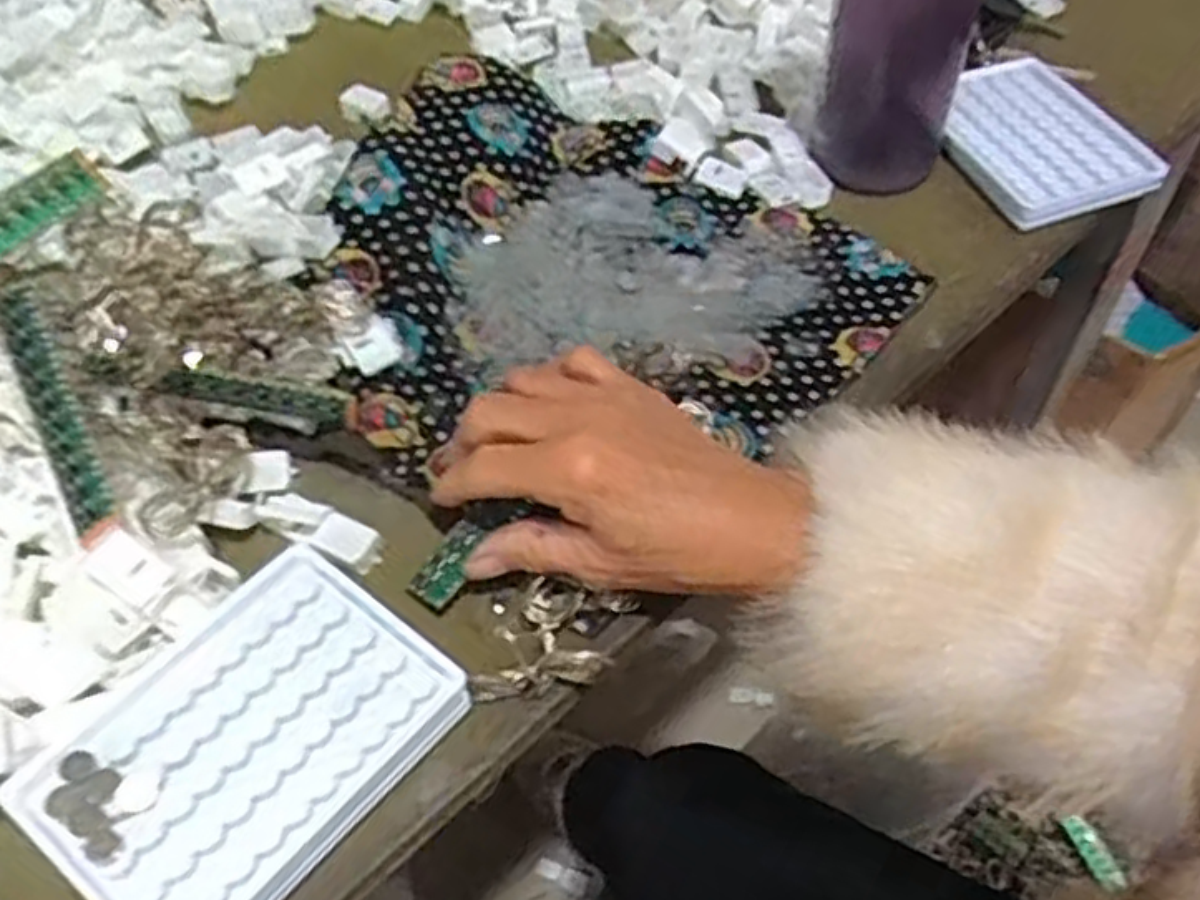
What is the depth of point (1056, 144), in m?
0.56
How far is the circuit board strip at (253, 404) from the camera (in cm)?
42.4
